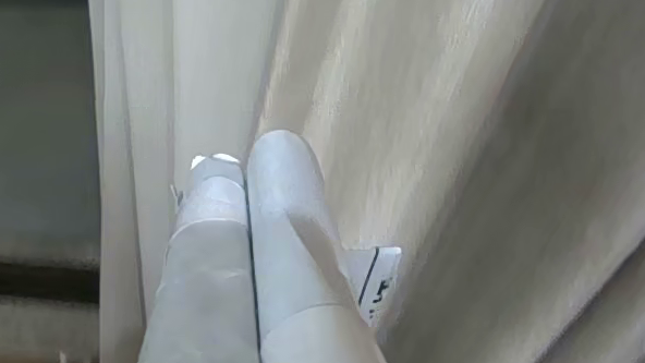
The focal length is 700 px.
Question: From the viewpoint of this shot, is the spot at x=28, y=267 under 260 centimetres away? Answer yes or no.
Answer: Yes.

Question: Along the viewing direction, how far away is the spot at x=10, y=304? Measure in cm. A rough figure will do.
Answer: About 102 centimetres.

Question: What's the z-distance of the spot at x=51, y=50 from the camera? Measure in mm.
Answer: About 1438 millimetres.

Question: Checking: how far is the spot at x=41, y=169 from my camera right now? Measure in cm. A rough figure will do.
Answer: About 124 centimetres.

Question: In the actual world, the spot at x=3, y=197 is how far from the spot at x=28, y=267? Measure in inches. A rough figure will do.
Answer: About 7 inches.

